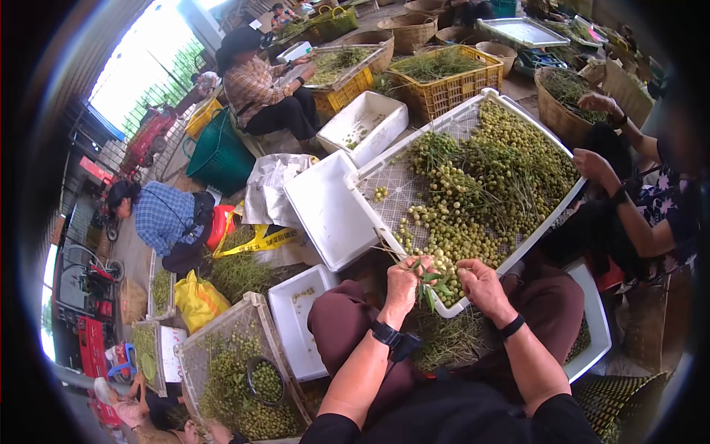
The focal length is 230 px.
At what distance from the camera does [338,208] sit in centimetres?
106.1

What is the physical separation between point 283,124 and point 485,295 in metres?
1.433

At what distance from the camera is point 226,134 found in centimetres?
123.6

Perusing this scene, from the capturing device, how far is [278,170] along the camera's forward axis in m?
1.012

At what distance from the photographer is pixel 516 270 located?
77.2 cm

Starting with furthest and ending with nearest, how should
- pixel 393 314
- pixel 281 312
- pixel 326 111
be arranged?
pixel 326 111, pixel 281 312, pixel 393 314

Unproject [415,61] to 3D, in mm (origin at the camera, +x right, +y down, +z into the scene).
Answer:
(262, -987, 1001)

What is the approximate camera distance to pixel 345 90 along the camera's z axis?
1.303 meters

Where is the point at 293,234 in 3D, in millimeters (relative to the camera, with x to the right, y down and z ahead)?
(-408, 4, 1165)

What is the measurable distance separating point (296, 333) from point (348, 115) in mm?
1236

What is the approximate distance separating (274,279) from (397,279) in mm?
863

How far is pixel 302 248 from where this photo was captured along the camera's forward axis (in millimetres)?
1143

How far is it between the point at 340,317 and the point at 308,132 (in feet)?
3.872

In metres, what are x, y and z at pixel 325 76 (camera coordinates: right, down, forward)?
(-0.289, -1.033, 1.208)

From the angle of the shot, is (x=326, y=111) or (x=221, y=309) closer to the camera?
(x=221, y=309)

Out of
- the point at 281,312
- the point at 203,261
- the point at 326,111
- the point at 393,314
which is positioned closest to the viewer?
the point at 393,314

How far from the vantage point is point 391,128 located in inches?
44.41

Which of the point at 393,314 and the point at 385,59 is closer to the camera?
the point at 393,314

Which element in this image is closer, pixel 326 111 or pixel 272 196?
pixel 272 196

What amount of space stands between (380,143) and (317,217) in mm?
524

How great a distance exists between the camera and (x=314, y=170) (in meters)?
1.013

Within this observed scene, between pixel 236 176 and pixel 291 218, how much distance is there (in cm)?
81.2

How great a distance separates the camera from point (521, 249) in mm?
566
